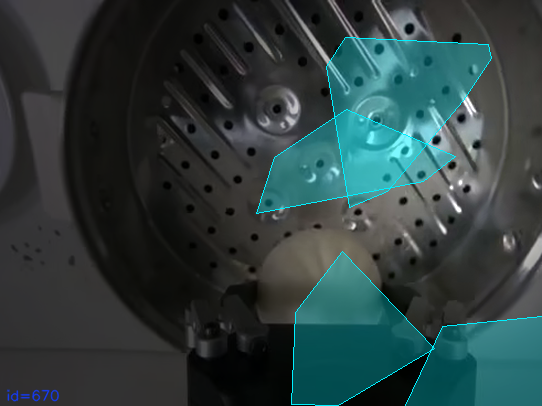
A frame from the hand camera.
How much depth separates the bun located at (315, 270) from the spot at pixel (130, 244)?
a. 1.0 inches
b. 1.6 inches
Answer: b.
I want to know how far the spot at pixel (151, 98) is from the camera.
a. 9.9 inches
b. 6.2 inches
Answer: a.
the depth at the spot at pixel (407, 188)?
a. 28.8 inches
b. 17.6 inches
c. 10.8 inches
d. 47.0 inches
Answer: c.
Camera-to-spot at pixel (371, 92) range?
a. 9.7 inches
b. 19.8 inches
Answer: a.
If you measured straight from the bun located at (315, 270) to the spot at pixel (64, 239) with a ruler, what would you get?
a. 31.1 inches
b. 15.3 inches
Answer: b.
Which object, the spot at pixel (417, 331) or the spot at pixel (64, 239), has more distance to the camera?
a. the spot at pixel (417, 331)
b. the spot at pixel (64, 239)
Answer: b.
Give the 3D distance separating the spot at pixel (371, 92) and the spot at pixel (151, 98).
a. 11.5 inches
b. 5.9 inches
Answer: b.
